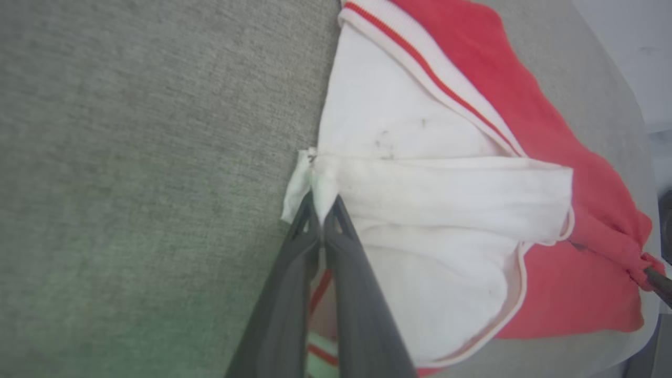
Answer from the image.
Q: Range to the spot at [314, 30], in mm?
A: 110
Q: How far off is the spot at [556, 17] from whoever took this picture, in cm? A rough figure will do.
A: 23
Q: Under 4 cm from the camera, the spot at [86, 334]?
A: no
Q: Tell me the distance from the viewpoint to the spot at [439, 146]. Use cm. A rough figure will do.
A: 13
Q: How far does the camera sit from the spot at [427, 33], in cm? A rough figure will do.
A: 13
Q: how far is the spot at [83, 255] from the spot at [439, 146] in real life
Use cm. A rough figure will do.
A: 14
